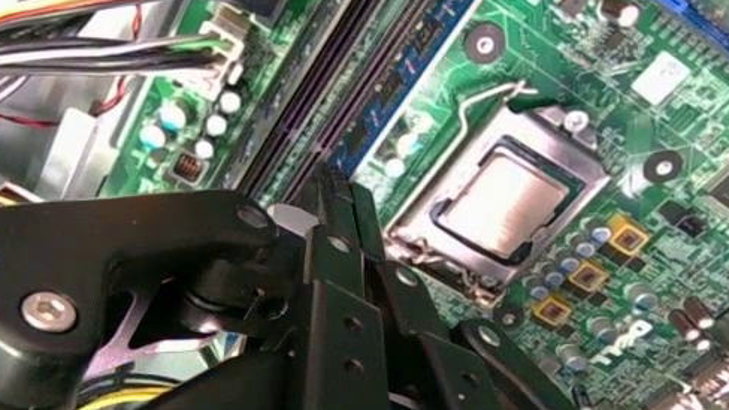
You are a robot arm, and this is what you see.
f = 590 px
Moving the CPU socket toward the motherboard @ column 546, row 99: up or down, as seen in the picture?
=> up
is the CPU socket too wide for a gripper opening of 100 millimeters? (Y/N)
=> N.
